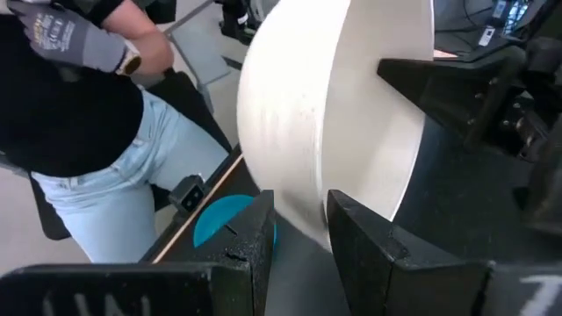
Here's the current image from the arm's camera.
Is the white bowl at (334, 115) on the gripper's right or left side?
right
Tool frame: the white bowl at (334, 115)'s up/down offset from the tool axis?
up: 13 millimeters
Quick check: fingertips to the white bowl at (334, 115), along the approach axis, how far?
~106 millimeters
